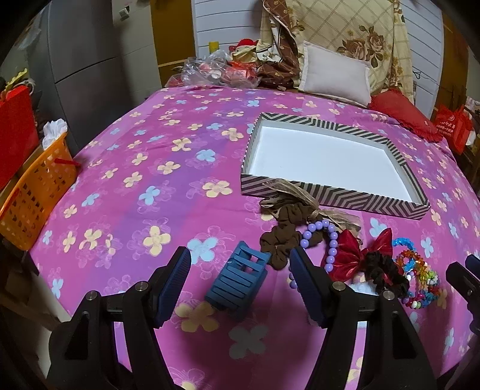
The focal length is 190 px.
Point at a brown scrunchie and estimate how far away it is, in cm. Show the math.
Pixel: (279, 241)
Endpoints: (274, 226), (299, 242)
Apparent span = √((299 - 274)² + (242 - 226)²) = 30 px
Physical span ≈ 3.2 cm
Depth = focal length × physical span / apparent span = 190 × 3.2 / 30 = 20.3 cm
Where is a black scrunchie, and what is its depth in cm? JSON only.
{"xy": [384, 264], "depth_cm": 14.5}
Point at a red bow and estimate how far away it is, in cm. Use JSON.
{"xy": [349, 259], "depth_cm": 17.0}
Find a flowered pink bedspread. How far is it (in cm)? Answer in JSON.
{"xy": [157, 184], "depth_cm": 28.4}
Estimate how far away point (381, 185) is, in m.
0.27
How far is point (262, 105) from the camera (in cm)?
51.7
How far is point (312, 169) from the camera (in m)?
0.29
